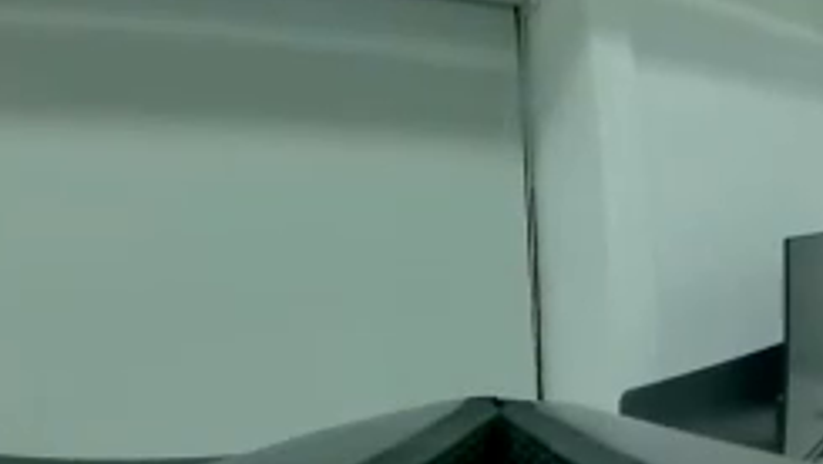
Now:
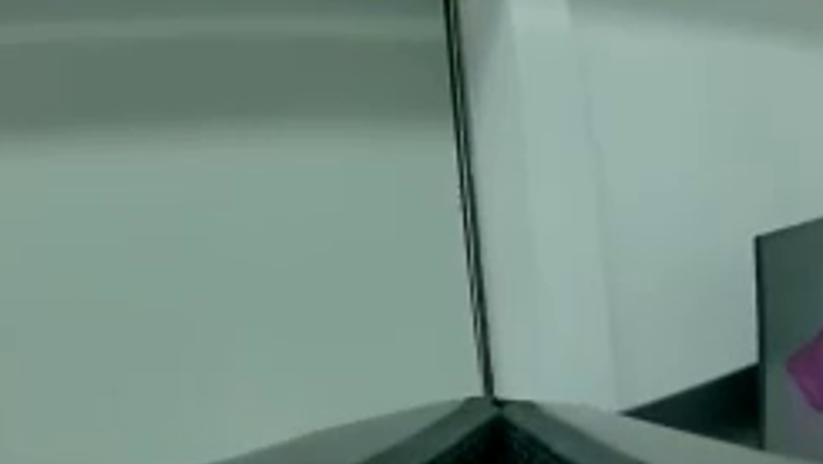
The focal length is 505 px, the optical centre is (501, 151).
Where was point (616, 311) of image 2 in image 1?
[660, 304]
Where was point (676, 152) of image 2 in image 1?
[706, 180]
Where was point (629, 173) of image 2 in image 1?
[672, 194]
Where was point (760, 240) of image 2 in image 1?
[789, 242]
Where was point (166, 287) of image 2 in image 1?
[271, 271]
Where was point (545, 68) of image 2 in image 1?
[616, 106]
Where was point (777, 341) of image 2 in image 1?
[799, 319]
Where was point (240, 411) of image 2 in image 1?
[331, 386]
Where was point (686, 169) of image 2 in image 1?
[712, 194]
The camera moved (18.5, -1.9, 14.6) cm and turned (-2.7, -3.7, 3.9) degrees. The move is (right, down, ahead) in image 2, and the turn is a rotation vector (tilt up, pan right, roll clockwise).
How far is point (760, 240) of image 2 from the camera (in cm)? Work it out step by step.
Match in image 1: (789, 242)
Lens distortion: too large to triangulate
Depth by eye ≈ 45.3 cm
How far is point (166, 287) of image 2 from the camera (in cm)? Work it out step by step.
Match in image 1: (271, 271)
Lens distortion: too large to triangulate
Depth by eye ≈ 65.6 cm
